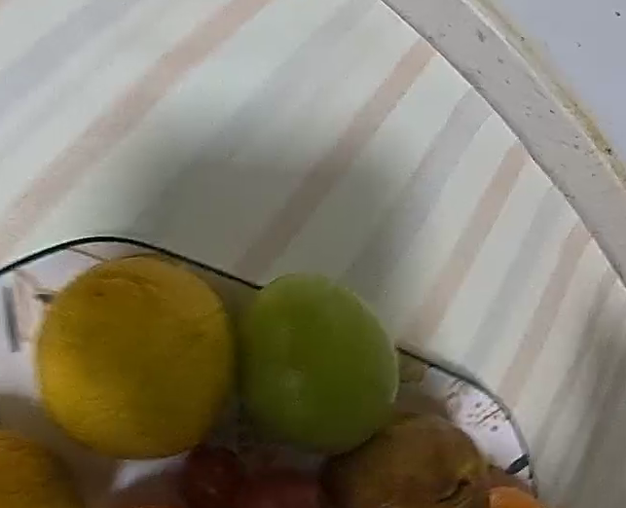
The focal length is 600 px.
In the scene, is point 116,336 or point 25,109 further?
point 25,109

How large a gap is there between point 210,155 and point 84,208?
5.9 cm

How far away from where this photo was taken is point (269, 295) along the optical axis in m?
0.18

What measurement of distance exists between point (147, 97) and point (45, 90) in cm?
4.4

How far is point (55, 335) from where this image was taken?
153mm

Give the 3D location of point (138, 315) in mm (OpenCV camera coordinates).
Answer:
(-47, 16, 156)

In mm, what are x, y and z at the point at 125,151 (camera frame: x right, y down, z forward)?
(-74, -44, 235)

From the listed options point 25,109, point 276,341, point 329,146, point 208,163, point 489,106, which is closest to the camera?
point 276,341

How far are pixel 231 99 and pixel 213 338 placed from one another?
0.13m

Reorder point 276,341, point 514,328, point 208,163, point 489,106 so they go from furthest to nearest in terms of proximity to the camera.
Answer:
point 489,106 > point 514,328 > point 208,163 > point 276,341

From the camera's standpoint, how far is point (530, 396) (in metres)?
0.30

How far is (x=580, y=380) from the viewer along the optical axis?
0.33m

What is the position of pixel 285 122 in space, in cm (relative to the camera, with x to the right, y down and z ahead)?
(-1.0, -6.1, 27.3)

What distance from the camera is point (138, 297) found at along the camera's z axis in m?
0.16

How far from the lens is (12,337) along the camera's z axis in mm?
183

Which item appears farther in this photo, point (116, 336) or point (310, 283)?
point (310, 283)

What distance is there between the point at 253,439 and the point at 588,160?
0.828 feet

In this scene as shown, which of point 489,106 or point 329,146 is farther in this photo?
point 489,106

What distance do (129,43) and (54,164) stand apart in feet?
0.23

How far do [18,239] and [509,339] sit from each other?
242mm

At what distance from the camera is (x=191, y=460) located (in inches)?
7.48

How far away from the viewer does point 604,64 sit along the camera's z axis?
0.29 meters

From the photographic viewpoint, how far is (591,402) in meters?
0.33
